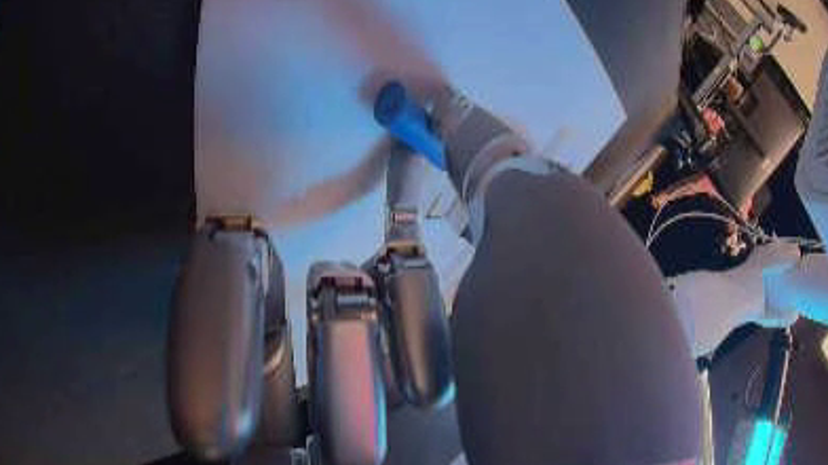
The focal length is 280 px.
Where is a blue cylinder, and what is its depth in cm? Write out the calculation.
Location: (404, 117)
Opposite edges: (400, 140), (428, 114)
Span in pixels = sqrt((428 - 400)**2 + (140 - 114)**2) = 38 px
True span ~ 1.5 cm
Distance = focal length * true span / span in pixels = 280 * 1.5 / 38 = 11.1 cm
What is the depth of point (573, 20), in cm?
13.0
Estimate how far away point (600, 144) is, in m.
0.315
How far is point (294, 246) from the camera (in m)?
0.128
